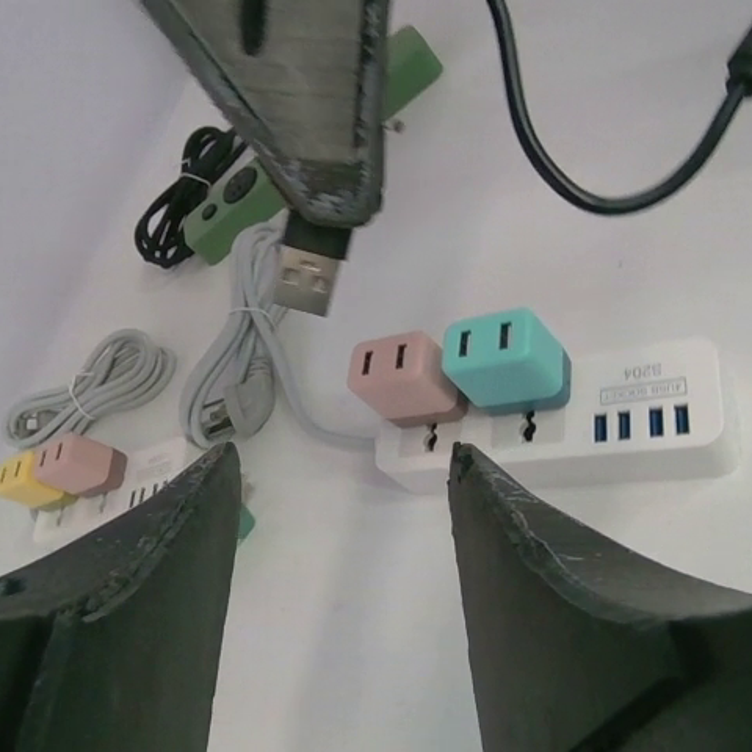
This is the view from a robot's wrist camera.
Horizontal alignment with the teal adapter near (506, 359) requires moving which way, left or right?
right

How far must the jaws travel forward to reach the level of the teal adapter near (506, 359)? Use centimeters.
9.1 cm

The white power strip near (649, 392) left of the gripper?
no

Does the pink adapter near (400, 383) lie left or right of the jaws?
right

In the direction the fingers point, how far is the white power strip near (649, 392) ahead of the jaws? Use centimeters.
8.6 cm

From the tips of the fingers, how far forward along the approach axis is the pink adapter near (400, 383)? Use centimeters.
10.2 cm

